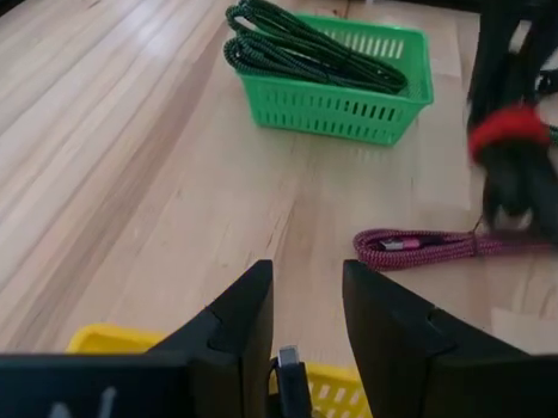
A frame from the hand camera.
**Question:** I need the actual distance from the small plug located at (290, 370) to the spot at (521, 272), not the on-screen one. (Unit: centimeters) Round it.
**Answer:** Approximately 20 cm.

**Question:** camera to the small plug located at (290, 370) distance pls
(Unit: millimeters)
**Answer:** Somewhere near 155 mm.

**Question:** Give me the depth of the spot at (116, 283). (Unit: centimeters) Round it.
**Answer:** I'd estimate 24 cm.

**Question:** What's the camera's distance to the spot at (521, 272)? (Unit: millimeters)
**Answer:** That's 265 mm.

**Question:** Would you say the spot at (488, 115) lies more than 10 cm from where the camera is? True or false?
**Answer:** true

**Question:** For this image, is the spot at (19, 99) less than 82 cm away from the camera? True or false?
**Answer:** true

